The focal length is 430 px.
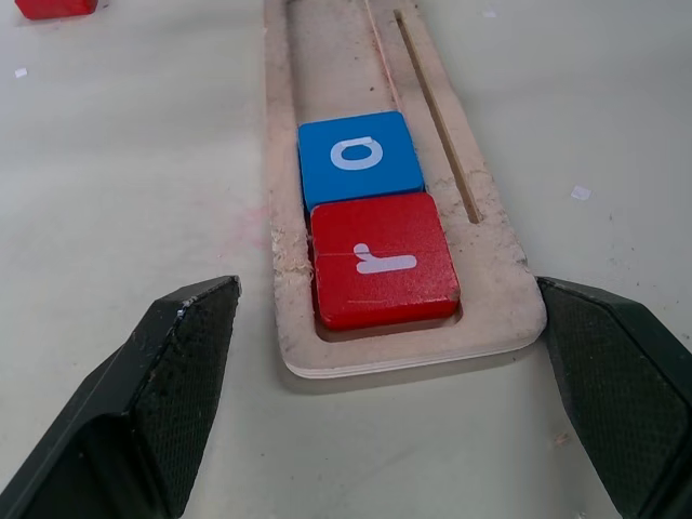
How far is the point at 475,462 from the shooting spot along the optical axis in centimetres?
8.7

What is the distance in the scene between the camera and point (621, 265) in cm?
10.6

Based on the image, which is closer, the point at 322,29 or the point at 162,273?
the point at 162,273

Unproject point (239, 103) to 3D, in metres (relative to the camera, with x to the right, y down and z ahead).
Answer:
(-0.038, -0.056, 0.150)

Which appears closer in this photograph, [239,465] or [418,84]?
[239,465]

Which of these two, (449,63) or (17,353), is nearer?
(17,353)

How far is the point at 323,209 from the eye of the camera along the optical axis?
4.13 inches

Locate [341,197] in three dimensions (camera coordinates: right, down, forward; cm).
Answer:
(-0.1, -1.6, 10.6)

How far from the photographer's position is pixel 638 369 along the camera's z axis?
65 millimetres

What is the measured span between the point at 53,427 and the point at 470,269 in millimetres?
83

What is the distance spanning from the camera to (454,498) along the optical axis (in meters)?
0.084

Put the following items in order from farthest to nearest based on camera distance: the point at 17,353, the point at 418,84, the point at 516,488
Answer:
the point at 418,84, the point at 17,353, the point at 516,488

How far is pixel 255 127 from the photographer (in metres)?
0.143

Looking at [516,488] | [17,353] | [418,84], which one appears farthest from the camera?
[418,84]

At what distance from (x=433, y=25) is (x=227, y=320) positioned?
5.59 inches

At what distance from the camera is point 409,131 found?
127 millimetres

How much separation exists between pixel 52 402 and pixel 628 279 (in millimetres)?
143

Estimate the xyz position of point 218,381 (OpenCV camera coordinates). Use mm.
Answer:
(-25, 23, 84)

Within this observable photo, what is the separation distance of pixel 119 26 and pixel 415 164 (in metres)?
0.157

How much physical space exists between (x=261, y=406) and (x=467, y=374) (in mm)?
47

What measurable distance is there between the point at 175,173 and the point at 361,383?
88 mm

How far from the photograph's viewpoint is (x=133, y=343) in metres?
0.067

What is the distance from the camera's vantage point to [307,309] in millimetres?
96
